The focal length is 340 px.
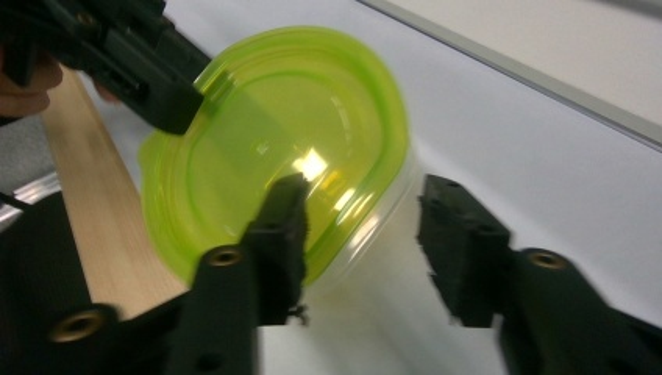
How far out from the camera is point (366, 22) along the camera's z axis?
0.908 ft

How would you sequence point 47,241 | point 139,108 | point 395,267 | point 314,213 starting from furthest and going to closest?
point 47,241 → point 395,267 → point 139,108 → point 314,213

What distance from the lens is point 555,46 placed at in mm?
210

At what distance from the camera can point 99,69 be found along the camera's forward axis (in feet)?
0.433

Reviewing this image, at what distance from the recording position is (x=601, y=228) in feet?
0.510

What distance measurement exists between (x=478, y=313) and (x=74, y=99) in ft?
1.206

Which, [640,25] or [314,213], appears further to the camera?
[640,25]

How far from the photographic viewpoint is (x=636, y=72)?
18.8 cm

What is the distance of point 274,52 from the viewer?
146 millimetres

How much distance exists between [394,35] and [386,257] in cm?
18.2

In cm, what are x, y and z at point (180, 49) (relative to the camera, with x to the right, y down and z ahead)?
(-7.6, -7.0, 17.2)

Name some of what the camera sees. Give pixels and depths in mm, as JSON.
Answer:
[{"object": "green lid", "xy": [313, 164], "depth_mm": 128}]

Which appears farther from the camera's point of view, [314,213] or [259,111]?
[259,111]

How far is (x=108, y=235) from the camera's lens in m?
0.216

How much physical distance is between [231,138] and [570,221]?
0.524 ft

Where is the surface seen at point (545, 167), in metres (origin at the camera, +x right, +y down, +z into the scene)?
(0.113, -0.010, 0.178)

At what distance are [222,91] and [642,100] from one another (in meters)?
0.212

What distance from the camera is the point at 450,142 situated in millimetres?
196
